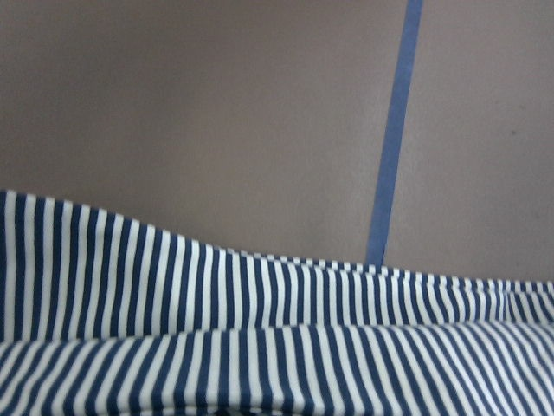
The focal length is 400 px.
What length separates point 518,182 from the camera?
220 millimetres

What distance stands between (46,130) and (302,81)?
12.5 centimetres

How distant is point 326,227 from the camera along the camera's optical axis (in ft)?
0.62

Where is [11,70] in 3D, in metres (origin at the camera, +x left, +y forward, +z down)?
(0.123, 0.186, -0.065)

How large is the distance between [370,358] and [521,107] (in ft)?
0.59

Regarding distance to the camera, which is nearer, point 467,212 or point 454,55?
point 467,212

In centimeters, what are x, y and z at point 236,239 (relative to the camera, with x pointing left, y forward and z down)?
(1.8, 18.1, 1.3)

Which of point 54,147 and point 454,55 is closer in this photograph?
point 54,147

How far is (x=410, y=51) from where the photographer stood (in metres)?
0.23

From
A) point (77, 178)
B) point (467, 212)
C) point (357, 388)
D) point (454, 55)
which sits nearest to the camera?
point (357, 388)

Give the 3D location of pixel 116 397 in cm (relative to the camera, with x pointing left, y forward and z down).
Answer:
(5.5, 13.6, 6.3)

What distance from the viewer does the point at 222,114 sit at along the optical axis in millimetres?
197

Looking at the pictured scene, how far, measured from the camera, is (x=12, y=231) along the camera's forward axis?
0.16 metres

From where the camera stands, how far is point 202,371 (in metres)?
0.15

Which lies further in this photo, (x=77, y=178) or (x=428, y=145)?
(x=428, y=145)

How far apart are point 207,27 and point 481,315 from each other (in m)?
0.20

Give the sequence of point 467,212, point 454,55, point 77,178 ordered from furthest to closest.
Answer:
point 454,55 > point 467,212 > point 77,178

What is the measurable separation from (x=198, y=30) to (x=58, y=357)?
0.16 m

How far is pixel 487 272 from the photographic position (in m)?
0.20

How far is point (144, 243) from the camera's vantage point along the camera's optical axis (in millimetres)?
167

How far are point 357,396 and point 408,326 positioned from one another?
4.2cm

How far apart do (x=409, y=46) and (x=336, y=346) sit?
0.18 m

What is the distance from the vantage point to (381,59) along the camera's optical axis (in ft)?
0.75
